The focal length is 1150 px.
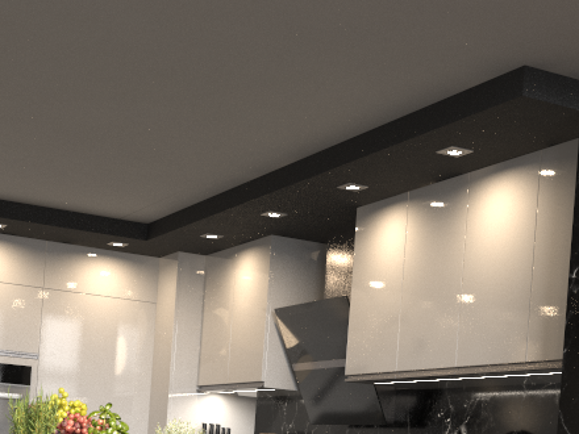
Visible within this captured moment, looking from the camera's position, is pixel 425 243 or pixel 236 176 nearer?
pixel 425 243

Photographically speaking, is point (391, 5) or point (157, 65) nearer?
point (391, 5)

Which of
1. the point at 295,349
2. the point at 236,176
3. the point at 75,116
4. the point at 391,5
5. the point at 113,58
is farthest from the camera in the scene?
the point at 295,349

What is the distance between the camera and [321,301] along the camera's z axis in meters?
5.87

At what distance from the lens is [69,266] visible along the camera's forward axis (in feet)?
23.1

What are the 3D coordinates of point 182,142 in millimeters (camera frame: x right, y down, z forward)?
(-464, -311, 5142)

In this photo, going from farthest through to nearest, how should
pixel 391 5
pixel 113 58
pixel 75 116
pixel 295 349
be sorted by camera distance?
1. pixel 295 349
2. pixel 75 116
3. pixel 113 58
4. pixel 391 5

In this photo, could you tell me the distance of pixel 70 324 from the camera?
22.9 ft

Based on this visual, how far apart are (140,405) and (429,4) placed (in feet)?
13.7

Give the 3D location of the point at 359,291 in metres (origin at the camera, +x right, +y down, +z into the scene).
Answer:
(0.33, 0.35, 5.53)

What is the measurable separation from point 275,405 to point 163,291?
1007 millimetres

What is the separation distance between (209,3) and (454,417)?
8.33 ft

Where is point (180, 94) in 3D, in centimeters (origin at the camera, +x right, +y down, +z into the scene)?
(-41, -45, 450)

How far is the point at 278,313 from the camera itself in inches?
247

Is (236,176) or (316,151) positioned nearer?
(316,151)

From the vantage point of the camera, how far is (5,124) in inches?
198

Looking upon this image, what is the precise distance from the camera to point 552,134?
4.39 metres

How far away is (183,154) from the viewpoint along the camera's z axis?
5.33 metres

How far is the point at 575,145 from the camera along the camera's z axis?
4.41 metres

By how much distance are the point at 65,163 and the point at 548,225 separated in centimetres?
235

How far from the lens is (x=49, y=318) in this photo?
6935mm

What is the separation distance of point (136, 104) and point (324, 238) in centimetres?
204

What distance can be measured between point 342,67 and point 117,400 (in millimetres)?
3558
